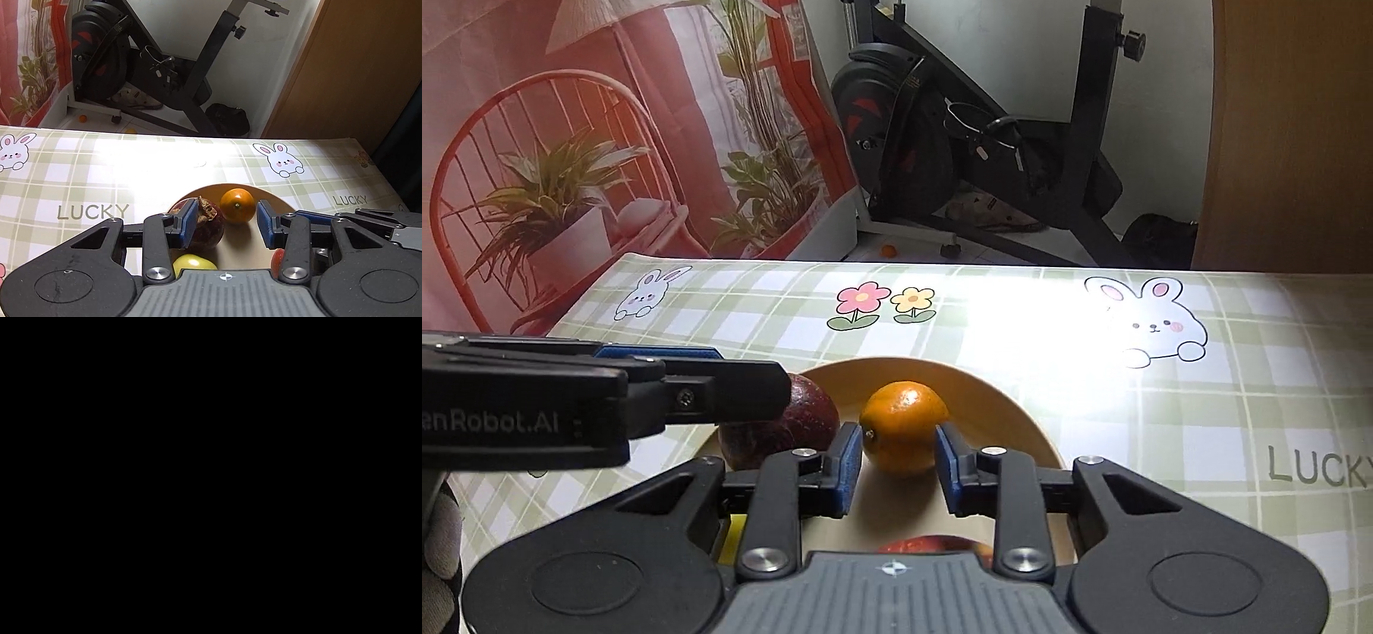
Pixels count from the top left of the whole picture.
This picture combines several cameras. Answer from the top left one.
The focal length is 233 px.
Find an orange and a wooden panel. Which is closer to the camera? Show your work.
Orange: at (237, 204), depth ≈ 25.6 cm
Wooden panel: at (371, 48), depth ≈ 41.6 cm
Depths: 25.6 < 41.6
Closer to the camera: orange
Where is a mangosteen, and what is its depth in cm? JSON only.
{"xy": [211, 229], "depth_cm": 21.4}
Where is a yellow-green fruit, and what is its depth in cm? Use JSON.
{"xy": [194, 261], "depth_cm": 18.7}
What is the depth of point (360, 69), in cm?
45.3
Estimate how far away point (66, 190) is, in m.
0.24
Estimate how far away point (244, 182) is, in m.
0.34
